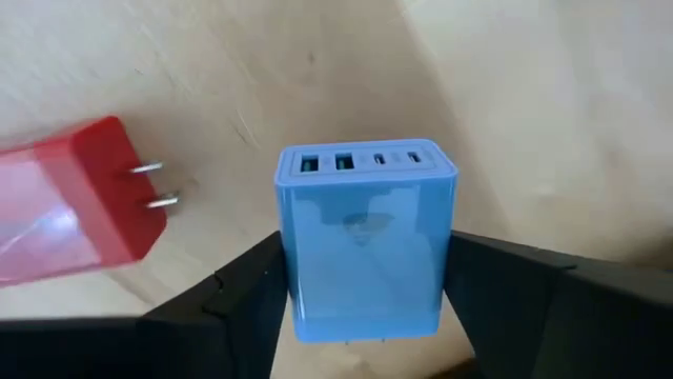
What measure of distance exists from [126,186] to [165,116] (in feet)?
0.090

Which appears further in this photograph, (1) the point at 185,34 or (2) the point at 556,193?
(2) the point at 556,193

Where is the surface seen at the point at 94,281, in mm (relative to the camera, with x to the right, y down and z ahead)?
(-106, 41, 149)

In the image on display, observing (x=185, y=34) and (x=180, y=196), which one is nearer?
(x=185, y=34)

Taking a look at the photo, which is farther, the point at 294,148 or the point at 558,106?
the point at 558,106

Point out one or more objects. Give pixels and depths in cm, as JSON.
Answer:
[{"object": "blue charger", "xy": [364, 241], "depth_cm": 9.0}, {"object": "red charger", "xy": [68, 200], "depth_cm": 10.0}]

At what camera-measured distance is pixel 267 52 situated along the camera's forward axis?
0.112 m

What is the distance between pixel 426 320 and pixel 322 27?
9.6 cm

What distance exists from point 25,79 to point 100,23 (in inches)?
1.30

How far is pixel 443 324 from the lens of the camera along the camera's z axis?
0.173 m

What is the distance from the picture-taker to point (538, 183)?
0.459ft

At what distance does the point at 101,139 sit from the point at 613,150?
0.187m

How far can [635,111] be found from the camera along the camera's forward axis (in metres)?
0.128

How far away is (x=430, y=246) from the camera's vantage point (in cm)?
9.2

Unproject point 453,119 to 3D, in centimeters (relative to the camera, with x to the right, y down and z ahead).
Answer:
(4.4, -2.5, 12.6)

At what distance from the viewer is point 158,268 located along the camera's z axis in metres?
0.148

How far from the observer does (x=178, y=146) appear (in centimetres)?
12.4

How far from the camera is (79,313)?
0.514ft
